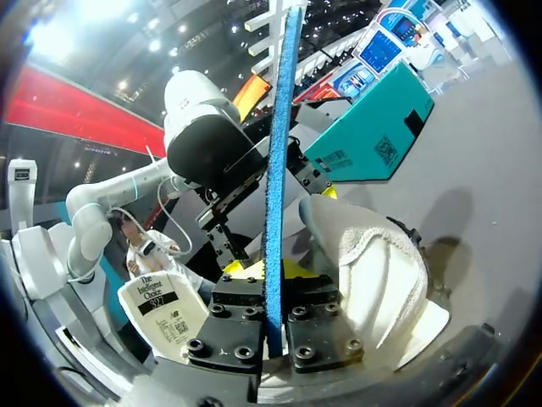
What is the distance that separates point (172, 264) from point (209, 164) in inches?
53.10

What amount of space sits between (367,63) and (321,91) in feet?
7.57

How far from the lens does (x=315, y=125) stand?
78.5 cm

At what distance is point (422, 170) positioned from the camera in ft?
0.67

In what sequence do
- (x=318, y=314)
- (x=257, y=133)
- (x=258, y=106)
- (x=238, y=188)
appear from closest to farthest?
(x=318, y=314), (x=238, y=188), (x=257, y=133), (x=258, y=106)

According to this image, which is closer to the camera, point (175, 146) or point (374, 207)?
point (175, 146)

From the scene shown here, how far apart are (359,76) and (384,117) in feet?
24.18

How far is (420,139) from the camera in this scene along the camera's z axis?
0.852 ft

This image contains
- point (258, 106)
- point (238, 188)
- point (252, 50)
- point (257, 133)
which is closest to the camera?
point (238, 188)

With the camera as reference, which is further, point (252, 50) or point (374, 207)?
point (252, 50)

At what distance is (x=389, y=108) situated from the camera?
27.0cm

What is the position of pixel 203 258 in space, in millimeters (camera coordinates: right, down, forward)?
(-1092, 968, 2491)

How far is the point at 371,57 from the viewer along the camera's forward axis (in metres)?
4.15

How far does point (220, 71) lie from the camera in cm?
500.3

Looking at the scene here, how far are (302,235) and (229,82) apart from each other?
694.1cm

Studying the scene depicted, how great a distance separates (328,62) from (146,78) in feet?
23.21

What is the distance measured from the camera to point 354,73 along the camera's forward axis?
532.0 centimetres

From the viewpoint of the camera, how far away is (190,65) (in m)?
4.09

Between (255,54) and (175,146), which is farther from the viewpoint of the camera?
(255,54)

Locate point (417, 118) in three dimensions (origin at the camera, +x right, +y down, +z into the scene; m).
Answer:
(0.315, -0.169, 0.274)

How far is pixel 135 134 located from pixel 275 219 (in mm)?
6438

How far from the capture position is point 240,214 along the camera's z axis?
2600 millimetres

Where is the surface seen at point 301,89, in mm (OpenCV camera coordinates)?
(1075, -4324, 6411)
